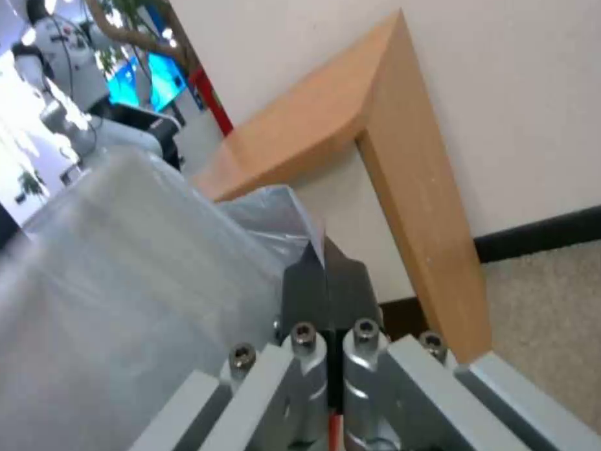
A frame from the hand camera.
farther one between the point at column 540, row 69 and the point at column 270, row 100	The point at column 270, row 100
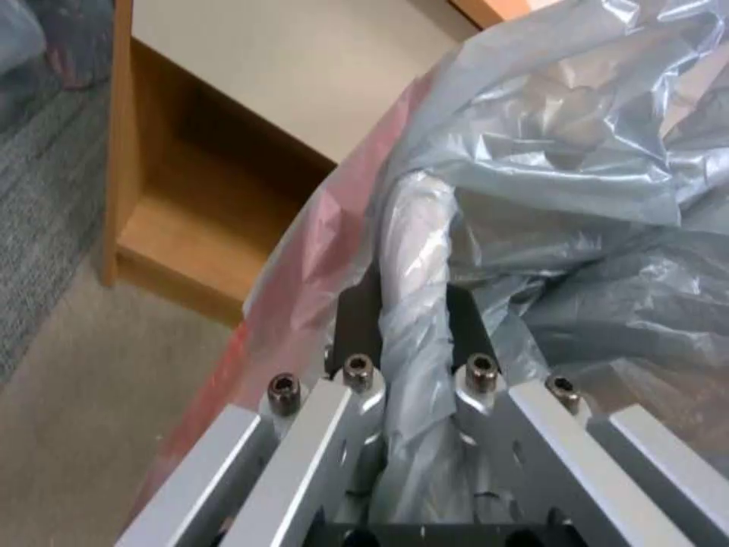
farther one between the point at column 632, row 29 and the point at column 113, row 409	The point at column 113, row 409
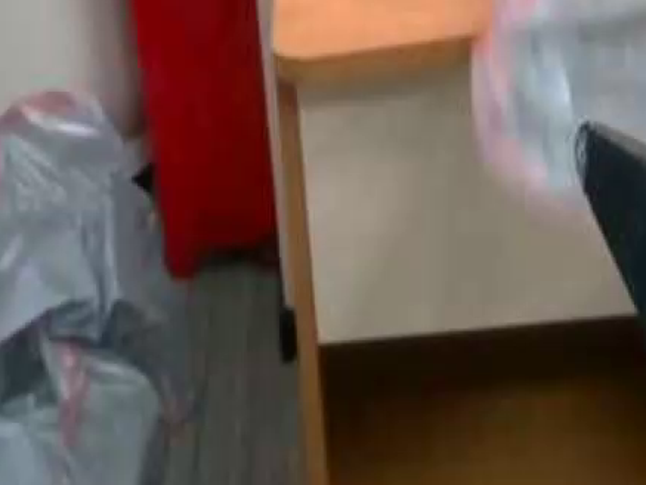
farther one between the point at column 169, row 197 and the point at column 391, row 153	The point at column 169, row 197
